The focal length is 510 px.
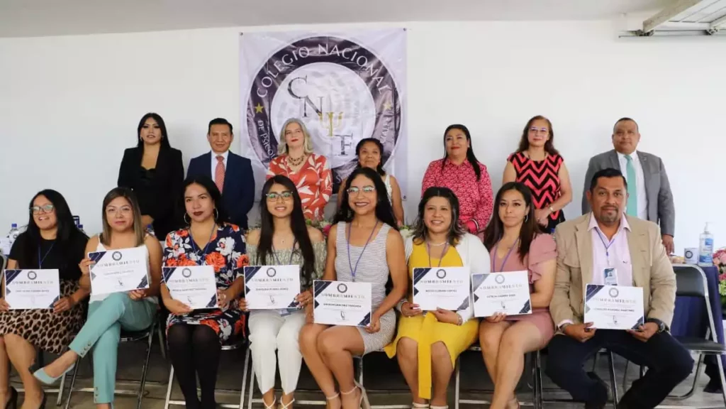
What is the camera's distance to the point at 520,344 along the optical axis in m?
2.57

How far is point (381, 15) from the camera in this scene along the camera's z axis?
4.36 m

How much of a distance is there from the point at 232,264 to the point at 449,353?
1.34 m

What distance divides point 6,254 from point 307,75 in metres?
2.74

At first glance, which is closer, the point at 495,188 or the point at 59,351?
the point at 59,351

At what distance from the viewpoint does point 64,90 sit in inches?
192

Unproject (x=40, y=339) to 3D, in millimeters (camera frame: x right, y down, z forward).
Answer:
(-1864, 780, 2920)

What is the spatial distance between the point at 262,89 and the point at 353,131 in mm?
916

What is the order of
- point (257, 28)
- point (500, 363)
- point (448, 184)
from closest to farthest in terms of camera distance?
1. point (500, 363)
2. point (448, 184)
3. point (257, 28)

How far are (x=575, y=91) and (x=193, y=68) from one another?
346 centimetres

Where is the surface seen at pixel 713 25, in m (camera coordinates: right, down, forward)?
(2.89, -1.48, 4.17)

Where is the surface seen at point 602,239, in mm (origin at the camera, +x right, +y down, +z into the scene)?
(1345, 197, 2836)

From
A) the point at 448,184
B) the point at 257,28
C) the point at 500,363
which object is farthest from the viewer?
the point at 257,28

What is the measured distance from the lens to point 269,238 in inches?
116

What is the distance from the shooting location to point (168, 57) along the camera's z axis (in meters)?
4.73

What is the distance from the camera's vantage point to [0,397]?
2850 millimetres

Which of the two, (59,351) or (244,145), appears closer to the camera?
(59,351)

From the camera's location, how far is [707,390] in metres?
3.29

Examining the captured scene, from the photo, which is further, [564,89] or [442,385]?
[564,89]

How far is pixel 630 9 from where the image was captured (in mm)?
4199

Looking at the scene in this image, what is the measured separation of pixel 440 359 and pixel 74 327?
2252 mm

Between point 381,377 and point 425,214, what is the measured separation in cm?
132

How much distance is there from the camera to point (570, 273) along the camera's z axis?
9.30ft
